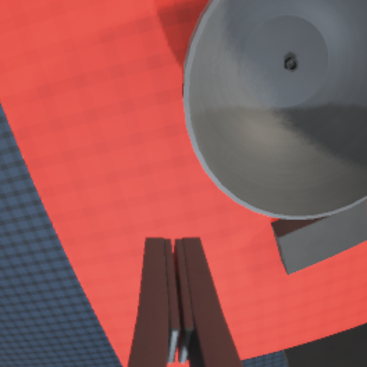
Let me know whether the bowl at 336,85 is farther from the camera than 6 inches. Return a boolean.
true

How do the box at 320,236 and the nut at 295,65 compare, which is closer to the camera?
nut

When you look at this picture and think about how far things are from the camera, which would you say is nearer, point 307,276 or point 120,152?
point 120,152

